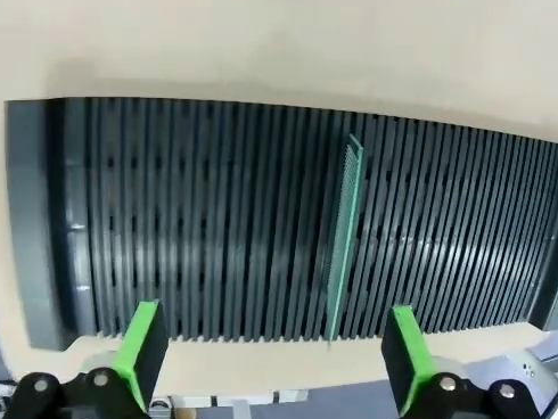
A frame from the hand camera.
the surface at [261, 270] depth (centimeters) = 28.6
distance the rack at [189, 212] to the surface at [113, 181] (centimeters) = 5.5
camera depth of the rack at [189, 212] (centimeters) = 26.5
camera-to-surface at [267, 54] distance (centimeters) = 26.5
